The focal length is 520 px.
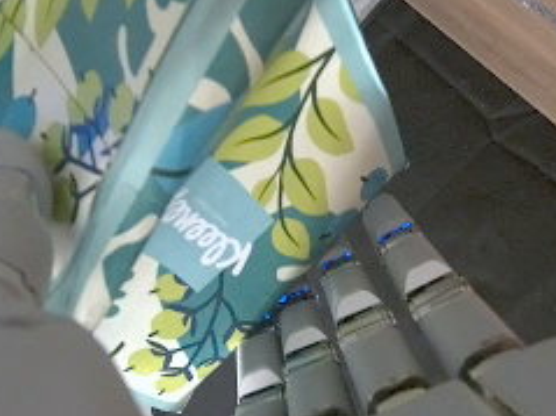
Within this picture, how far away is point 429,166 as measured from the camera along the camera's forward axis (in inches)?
31.80

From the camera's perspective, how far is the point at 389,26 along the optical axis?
0.979 metres

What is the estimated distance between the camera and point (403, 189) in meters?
0.821

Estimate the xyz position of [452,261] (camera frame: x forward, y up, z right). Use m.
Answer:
(0.718, -0.072, 0.247)

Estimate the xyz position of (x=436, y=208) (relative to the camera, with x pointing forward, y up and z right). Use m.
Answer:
(0.769, -0.004, 0.236)

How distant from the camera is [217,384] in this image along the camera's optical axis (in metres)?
0.914

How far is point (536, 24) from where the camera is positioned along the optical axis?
0.520m

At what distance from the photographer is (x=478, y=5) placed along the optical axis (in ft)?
2.064

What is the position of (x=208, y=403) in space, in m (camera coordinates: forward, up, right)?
(0.912, -0.328, -0.125)

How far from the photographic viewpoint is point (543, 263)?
638 millimetres

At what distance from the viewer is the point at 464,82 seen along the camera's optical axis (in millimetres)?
828

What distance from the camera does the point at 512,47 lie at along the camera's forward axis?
2.077ft
